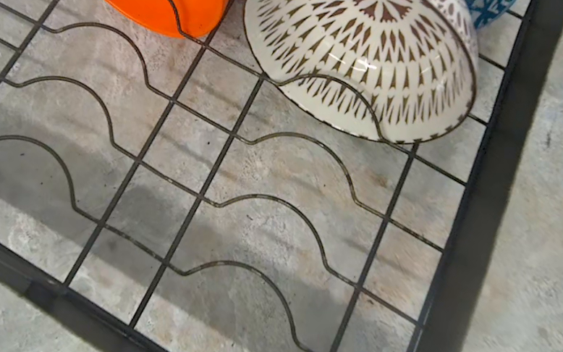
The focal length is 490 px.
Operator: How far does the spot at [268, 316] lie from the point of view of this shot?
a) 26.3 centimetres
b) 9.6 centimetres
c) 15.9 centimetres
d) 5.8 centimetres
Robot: a) 26.3 centimetres
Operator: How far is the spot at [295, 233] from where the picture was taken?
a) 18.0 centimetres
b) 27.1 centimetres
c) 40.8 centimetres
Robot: b) 27.1 centimetres
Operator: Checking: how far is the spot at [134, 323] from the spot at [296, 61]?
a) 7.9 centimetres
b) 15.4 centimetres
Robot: b) 15.4 centimetres
